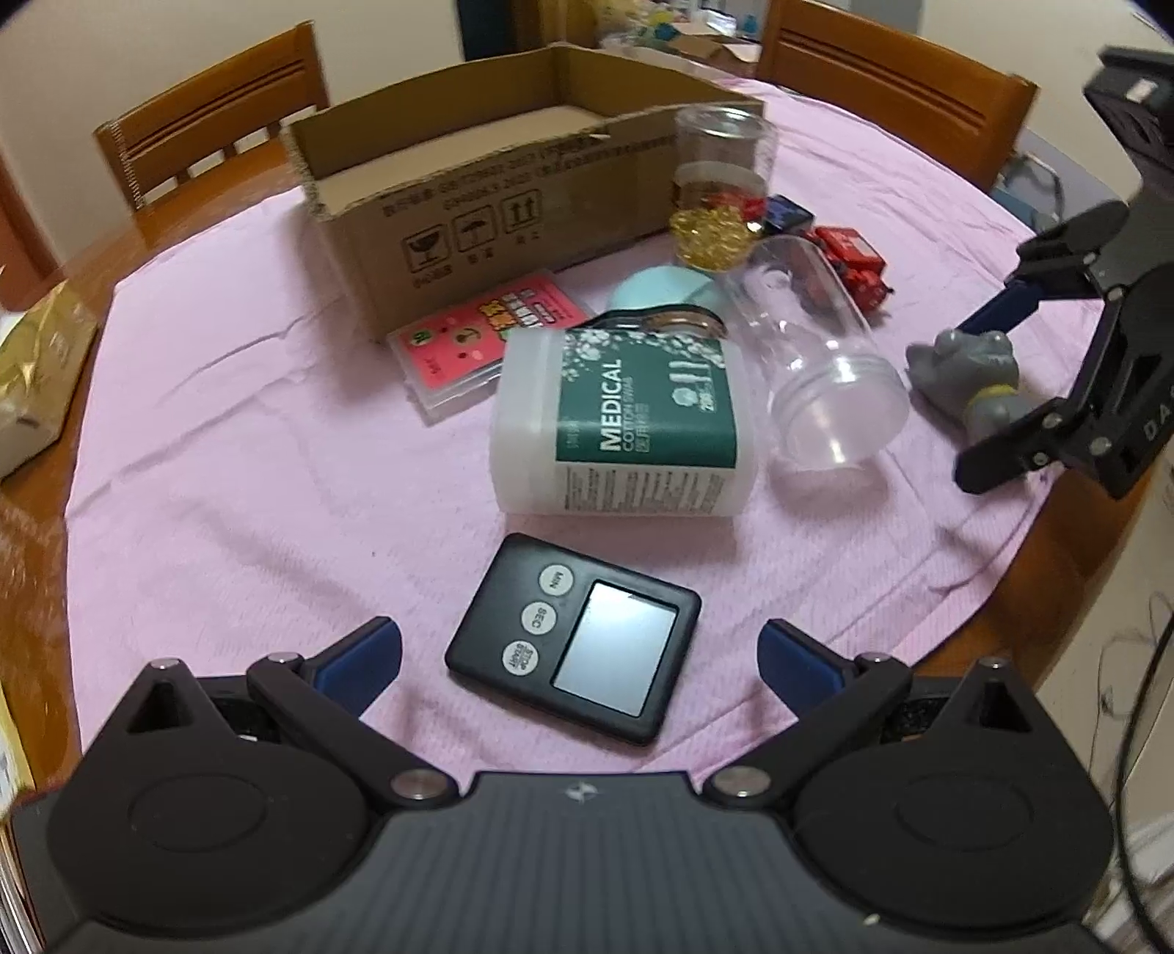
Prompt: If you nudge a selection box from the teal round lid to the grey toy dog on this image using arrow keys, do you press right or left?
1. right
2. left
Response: 1. right

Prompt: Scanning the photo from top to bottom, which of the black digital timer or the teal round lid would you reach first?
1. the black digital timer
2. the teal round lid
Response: 2. the teal round lid

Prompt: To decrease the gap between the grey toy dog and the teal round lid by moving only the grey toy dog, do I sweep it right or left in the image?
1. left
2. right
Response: 1. left

